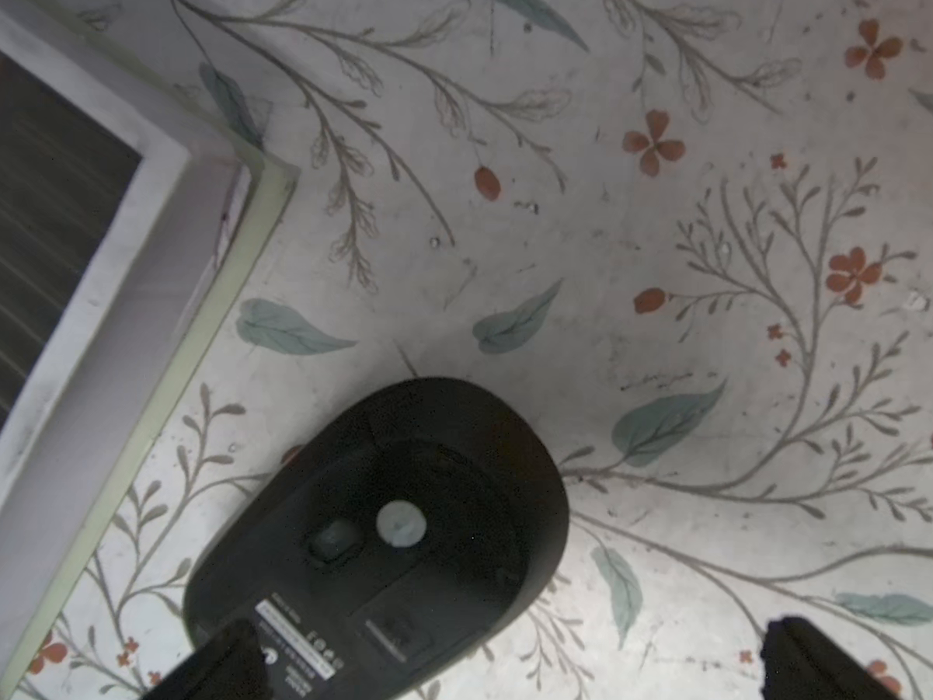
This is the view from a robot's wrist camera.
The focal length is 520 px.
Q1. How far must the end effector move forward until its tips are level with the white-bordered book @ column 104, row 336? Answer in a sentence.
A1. Along the tool axis, the white-bordered book @ column 104, row 336 sits beyond the tool tip by 0.029 m.

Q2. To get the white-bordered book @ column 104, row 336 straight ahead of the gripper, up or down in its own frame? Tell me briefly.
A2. Move the gripper up.

